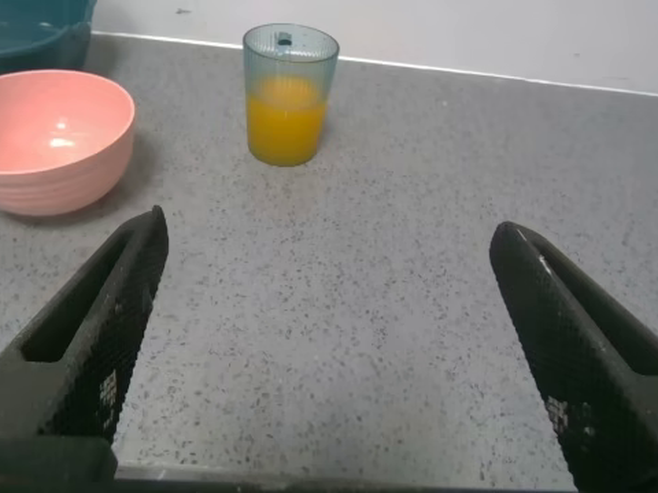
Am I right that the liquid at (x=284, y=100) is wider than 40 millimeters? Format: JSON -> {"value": true}
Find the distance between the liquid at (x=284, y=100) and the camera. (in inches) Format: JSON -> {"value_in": 15.1}
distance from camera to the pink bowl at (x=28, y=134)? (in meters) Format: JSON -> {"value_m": 0.393}
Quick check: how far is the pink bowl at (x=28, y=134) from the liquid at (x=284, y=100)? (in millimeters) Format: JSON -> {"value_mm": 230}
